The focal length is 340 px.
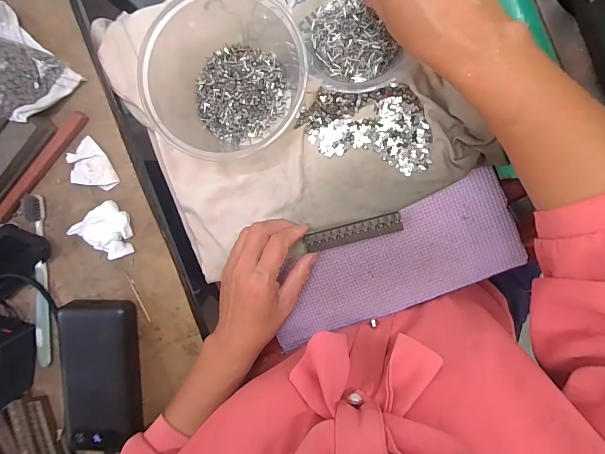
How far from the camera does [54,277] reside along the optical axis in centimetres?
35.5

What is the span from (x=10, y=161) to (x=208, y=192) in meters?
0.19

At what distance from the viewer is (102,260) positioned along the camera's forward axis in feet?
1.14

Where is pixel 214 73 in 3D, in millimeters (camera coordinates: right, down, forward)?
(-91, -158, 339)

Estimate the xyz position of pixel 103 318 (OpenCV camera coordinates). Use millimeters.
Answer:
(-199, 91, 337)

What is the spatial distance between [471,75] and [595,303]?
0.17 meters

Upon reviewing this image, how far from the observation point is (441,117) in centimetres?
32.5

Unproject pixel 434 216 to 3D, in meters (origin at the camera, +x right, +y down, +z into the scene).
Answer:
(0.133, -0.012, 0.352)

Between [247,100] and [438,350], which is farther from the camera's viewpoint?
[247,100]

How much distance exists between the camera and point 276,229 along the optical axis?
12.50 inches

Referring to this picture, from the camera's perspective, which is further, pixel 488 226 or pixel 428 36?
pixel 488 226

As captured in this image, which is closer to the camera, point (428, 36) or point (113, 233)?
point (428, 36)

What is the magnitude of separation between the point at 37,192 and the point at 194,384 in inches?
10.05

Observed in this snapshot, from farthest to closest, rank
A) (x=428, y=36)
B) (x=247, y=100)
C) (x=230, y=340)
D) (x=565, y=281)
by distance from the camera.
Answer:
1. (x=247, y=100)
2. (x=230, y=340)
3. (x=565, y=281)
4. (x=428, y=36)

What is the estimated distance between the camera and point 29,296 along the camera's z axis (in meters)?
0.36

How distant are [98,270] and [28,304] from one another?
9.1cm

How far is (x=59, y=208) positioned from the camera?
350 millimetres

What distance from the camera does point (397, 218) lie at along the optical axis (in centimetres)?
34.4

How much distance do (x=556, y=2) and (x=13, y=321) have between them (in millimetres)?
580

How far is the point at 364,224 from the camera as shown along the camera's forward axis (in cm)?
34.7

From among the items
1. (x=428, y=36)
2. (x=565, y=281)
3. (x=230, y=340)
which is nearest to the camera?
(x=428, y=36)

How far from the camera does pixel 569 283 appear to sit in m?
0.25

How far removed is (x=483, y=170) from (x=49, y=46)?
0.45 meters
